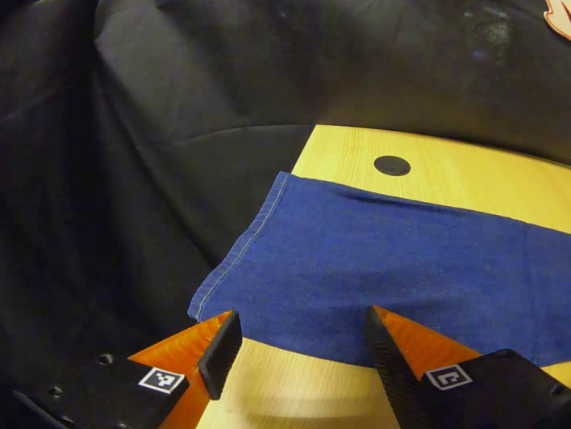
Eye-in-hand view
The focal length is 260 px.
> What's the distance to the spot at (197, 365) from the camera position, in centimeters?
About 8.1 cm from the camera.
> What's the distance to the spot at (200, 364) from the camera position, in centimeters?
Around 8.2 cm.
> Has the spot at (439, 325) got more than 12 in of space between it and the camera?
Nope.
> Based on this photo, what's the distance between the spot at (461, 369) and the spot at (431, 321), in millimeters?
Roughly 112 mm in a straight line.
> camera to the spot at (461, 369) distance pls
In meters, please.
0.058 m from the camera.
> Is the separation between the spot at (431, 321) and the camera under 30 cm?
Yep.
